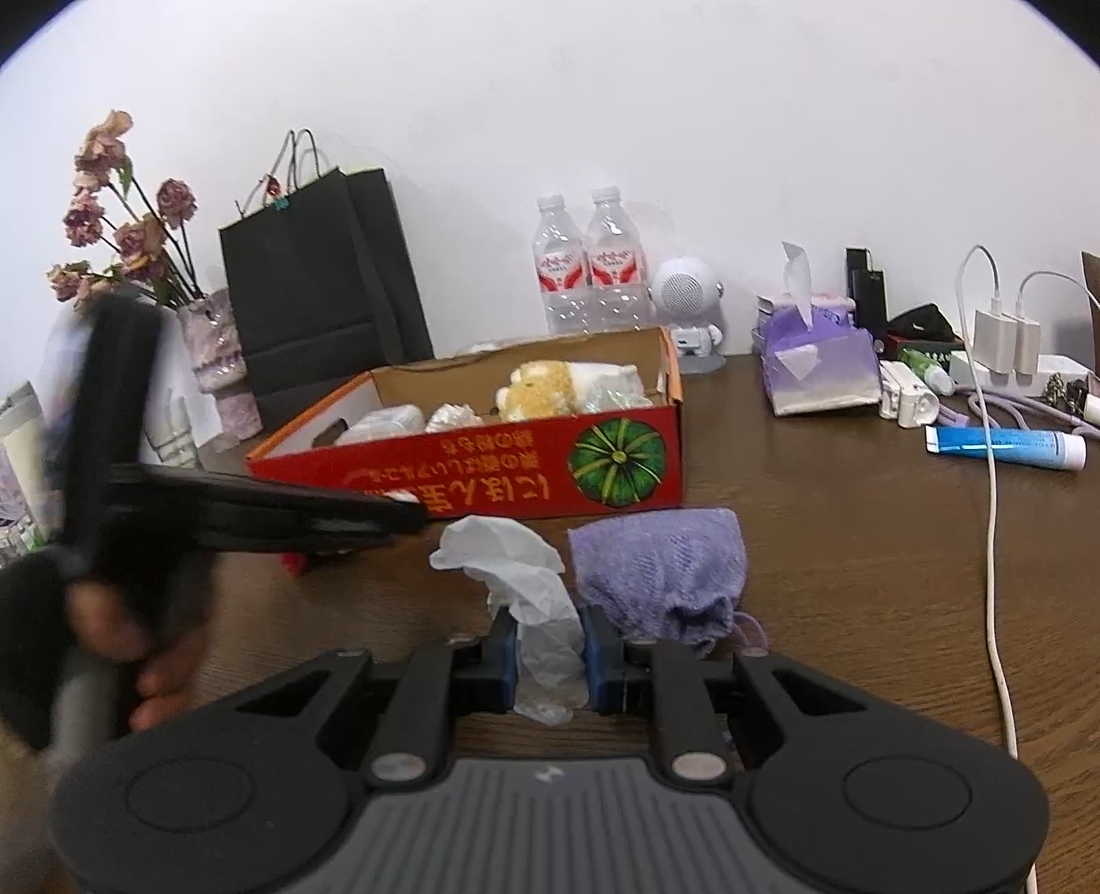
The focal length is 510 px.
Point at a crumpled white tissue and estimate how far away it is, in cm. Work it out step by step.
Position in the image: (513, 558)
Opposite edges: (469, 516), (581, 709)
Size in pixels = √((581 - 469)² + (709 - 516)²) = 223 px
Real size ≈ 5.9 cm
Depth = focal length × real size / size in pixels = 510 × 5.9 / 223 = 13.5 cm
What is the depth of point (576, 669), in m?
0.122
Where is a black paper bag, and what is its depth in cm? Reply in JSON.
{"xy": [310, 303], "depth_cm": 56.4}
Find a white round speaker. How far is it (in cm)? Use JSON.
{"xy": [688, 296], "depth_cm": 52.0}
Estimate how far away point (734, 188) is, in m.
0.502
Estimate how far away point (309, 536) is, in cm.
15.8
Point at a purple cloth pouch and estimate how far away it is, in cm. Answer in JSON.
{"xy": [661, 571], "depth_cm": 19.9}
